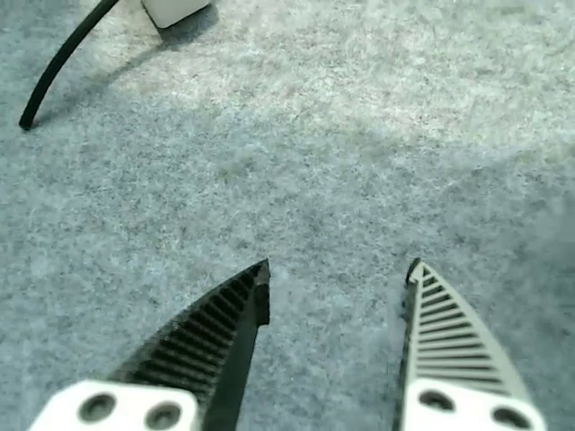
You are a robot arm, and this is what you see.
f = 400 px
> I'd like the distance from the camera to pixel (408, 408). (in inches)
2.9
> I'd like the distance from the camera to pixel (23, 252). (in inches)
6.8
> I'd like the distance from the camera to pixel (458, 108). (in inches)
6.4
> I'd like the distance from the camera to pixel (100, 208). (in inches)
6.8
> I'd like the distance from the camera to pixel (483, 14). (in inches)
6.8
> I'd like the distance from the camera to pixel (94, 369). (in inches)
6.1
